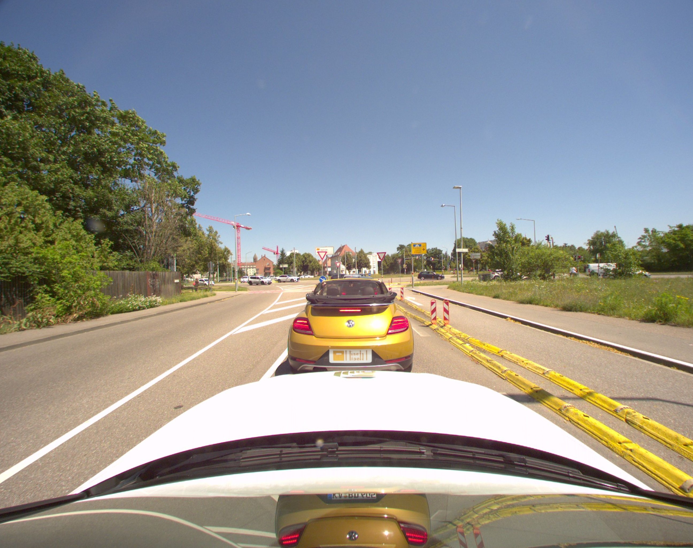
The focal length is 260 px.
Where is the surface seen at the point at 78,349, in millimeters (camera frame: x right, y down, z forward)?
(-6407, 1780, 6081)

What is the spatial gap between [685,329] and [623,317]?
1.43 metres

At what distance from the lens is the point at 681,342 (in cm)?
480

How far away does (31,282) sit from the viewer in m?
9.06

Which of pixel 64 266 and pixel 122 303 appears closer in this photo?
pixel 64 266

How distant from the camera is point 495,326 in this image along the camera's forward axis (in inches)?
282

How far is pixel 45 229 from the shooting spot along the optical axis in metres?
12.0

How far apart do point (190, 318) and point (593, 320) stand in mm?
13439

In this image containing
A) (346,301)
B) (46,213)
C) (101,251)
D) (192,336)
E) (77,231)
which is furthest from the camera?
(101,251)

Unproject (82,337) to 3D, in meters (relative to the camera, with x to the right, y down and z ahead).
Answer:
(-7.85, 1.88, 7.57)

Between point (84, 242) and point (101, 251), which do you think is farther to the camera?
point (101, 251)

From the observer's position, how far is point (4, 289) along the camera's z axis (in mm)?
8504

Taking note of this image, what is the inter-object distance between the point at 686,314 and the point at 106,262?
21.9m

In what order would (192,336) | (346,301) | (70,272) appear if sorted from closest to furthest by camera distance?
(346,301)
(192,336)
(70,272)

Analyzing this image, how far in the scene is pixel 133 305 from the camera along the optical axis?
499 inches

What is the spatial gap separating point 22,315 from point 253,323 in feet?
26.7

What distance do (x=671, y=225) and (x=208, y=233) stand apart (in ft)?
243

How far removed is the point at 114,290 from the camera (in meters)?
12.9

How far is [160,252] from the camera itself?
1745 cm

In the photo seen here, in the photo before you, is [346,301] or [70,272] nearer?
[346,301]

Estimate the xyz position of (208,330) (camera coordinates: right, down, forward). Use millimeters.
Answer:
(-4270, 1699, 7762)

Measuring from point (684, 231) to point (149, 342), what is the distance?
6748 cm

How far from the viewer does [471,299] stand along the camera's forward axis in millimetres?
12756
